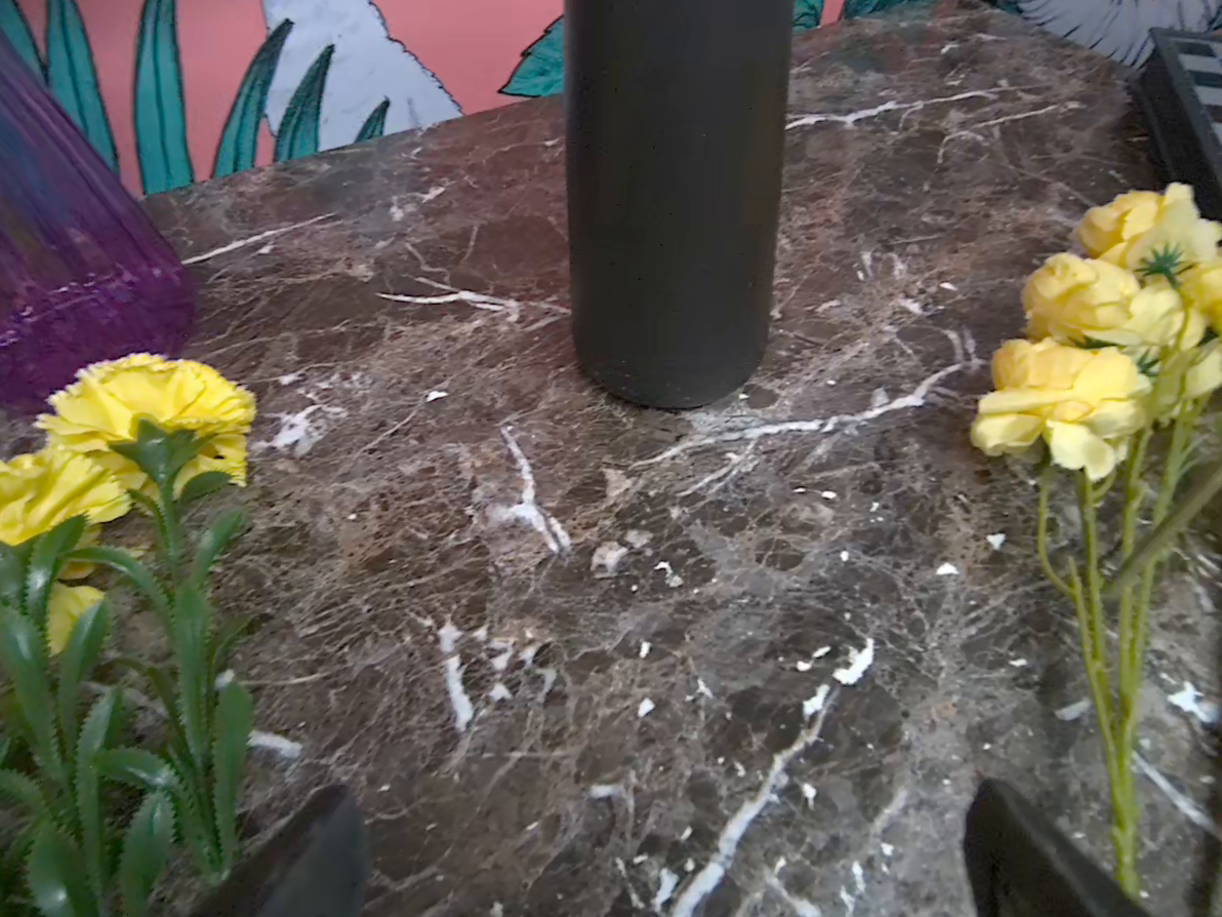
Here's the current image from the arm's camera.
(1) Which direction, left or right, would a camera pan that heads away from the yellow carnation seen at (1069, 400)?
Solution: left
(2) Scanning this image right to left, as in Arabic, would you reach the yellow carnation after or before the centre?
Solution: before
